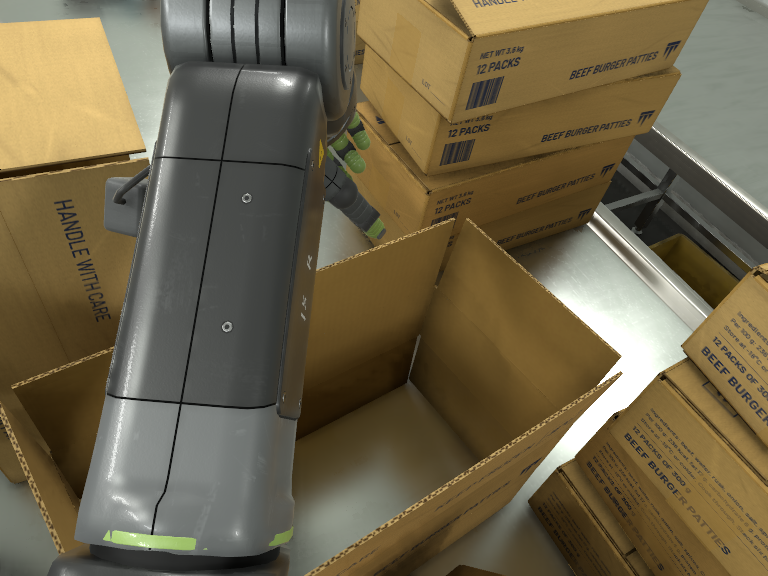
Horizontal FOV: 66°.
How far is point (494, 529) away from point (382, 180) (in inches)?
18.61

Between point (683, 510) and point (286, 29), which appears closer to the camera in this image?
point (286, 29)

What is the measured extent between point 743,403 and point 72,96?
1.811 ft

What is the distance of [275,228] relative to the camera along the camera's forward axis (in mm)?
202

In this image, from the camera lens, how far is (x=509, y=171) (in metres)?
0.797

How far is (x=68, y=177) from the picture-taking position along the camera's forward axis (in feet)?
1.297

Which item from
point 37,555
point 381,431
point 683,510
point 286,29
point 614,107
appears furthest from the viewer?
point 614,107

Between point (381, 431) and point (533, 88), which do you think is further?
point (381, 431)

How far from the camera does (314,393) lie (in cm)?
66.5

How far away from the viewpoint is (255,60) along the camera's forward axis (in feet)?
0.748

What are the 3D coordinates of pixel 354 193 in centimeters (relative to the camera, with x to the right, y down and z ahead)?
(-2.0, -6.4, 39.9)

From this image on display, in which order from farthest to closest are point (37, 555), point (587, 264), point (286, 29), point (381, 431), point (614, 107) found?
point (587, 264), point (614, 107), point (381, 431), point (37, 555), point (286, 29)

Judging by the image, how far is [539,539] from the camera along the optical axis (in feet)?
2.232

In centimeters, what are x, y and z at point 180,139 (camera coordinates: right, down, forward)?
(-7.3, -5.3, 21.1)

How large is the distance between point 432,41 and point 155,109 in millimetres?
675

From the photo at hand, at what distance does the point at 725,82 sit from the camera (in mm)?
1534

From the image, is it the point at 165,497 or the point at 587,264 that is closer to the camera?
the point at 165,497

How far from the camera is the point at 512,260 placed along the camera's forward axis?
0.550 m

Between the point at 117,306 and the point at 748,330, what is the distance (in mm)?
498

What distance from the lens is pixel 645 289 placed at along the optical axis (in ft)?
3.214

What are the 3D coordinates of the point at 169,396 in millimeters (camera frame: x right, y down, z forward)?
(-68, 35, 187)

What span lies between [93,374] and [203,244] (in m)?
0.287

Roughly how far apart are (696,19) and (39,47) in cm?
76.7
